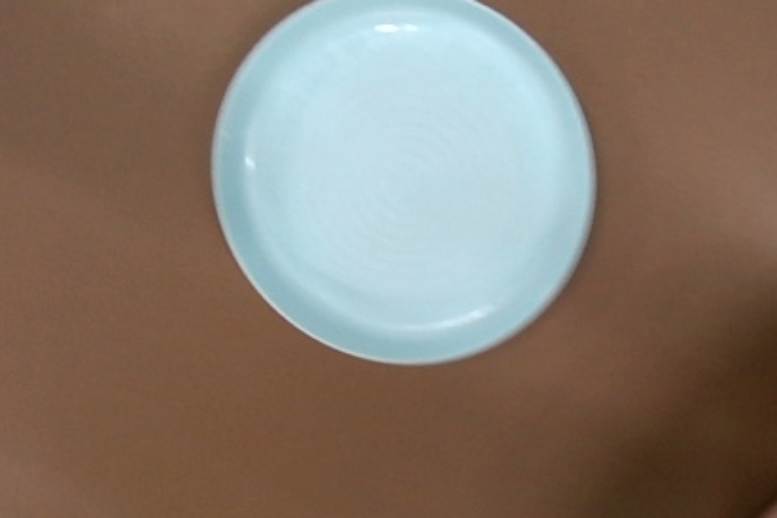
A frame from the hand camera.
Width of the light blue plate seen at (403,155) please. Approximately 0.188 metres
